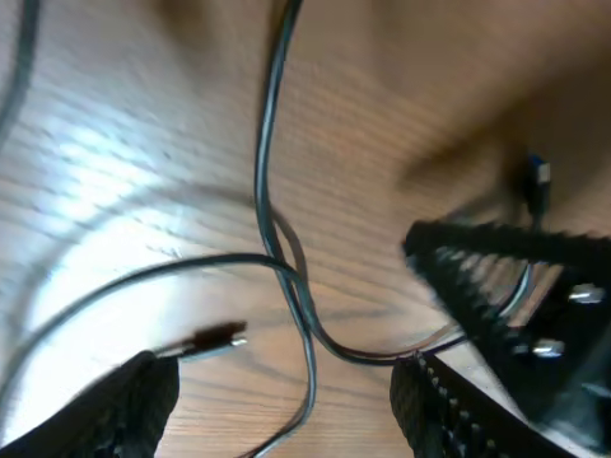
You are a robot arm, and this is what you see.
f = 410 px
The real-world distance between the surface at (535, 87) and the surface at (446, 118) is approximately 0.043 meters.
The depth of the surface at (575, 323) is 0.133 meters.
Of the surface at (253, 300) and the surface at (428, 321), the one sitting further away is the surface at (428, 321).
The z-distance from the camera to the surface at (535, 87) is 0.182 meters.
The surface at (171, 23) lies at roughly 0.127 meters from the camera.
